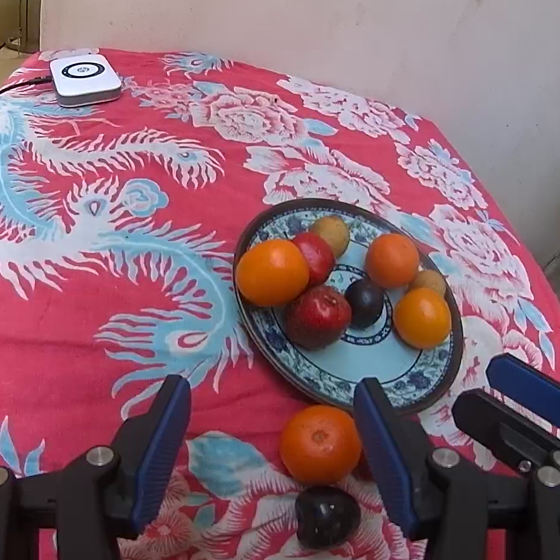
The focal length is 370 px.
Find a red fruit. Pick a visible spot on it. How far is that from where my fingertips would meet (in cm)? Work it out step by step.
Where the fingertips would meet: pixel (267, 385), depth ≈ 13.1 cm
Red fruit: pixel (316, 319), depth ≈ 16.6 cm
Forward = object depth - fingertip depth = 16.6 - 13.1 = 3.5 cm
Right of the fingertips ≈ 2.2 cm
Down from the fingertips ≈ -2.1 cm
Distance = √(forward² + right² + down²) = √(3.5² + 2.2² + (-2.1)²) = 4.6 cm
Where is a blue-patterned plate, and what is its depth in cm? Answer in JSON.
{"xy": [414, 379], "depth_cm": 19.2}
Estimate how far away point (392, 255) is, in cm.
21.1
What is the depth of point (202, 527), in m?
0.12
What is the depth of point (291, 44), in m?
0.38
